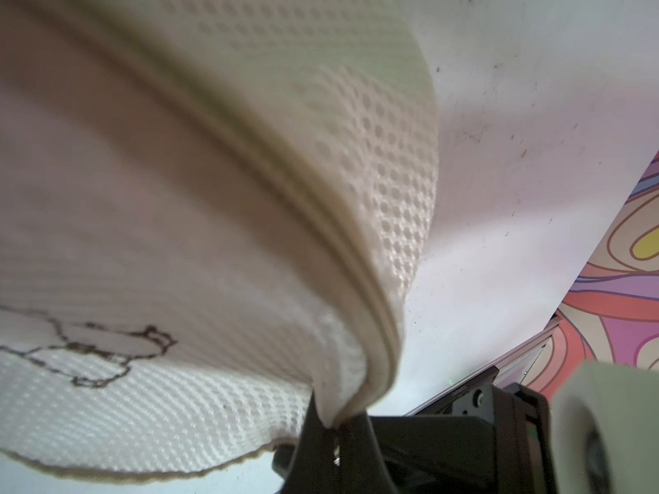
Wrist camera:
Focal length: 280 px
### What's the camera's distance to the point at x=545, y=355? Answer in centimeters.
58.7cm

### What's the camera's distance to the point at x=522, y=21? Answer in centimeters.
14.2cm

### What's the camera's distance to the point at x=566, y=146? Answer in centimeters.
22.9cm

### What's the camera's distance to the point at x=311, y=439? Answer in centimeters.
6.9cm

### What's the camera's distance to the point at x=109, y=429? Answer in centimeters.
10.9cm

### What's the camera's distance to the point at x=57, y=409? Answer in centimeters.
9.8cm

